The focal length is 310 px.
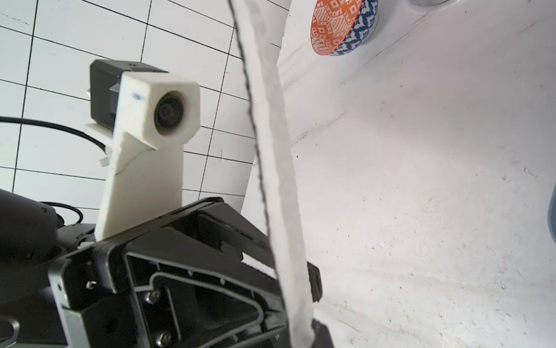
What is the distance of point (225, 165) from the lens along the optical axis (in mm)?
785

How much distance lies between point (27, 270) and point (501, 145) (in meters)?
0.333

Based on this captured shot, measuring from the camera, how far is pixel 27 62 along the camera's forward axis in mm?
590

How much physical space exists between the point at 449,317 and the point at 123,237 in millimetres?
267

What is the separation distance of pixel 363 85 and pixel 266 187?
14.52 inches

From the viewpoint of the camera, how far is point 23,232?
0.166 meters

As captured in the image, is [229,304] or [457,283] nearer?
[229,304]

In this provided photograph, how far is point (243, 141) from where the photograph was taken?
786mm

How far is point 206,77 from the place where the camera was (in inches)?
28.17

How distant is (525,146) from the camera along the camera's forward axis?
225 mm

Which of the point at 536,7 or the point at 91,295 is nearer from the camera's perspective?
the point at 91,295

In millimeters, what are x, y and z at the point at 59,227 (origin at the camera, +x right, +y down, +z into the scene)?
(-128, 29, 195)

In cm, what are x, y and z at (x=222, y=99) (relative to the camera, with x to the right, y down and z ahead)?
(-12.9, -16.5, 74.2)

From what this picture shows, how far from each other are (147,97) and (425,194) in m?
0.272

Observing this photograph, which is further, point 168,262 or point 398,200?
point 398,200

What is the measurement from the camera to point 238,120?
2.523ft

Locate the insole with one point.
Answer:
(271, 131)

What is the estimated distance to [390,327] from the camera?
1.049 ft
